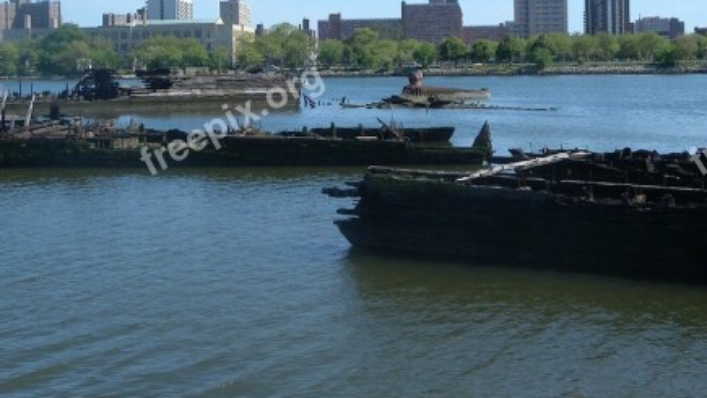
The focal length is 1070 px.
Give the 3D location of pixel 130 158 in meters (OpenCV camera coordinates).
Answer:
(-9.19, -1.67, 43.66)

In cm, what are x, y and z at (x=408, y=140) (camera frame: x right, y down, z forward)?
(227, -243, 4477)

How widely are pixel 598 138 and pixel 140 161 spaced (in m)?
27.9

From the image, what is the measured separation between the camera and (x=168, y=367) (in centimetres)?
1459

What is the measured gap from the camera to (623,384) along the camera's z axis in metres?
14.2

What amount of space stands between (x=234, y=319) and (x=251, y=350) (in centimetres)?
185

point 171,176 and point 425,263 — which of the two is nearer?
point 425,263

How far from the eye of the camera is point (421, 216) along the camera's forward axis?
2188 cm

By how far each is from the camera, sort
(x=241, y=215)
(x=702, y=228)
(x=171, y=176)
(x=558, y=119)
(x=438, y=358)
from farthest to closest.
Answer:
(x=558, y=119)
(x=171, y=176)
(x=241, y=215)
(x=702, y=228)
(x=438, y=358)

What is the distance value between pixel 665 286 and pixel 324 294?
237 inches

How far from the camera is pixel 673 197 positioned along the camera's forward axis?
2042 cm

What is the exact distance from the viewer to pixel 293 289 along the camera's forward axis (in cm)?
1964

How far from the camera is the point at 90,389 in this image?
44.8 ft

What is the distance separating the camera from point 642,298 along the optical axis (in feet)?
61.8

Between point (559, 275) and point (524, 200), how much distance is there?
155cm

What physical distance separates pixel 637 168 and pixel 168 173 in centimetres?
2229

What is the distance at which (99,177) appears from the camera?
41.0 m

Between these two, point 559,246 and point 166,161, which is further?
point 166,161

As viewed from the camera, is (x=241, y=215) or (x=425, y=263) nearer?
(x=425, y=263)

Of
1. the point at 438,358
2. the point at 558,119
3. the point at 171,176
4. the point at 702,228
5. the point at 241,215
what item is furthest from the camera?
the point at 558,119

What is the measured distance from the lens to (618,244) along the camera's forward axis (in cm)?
2009

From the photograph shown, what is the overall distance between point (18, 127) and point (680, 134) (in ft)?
124

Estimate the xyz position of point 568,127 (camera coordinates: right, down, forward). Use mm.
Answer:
(13857, -4661, 70790)
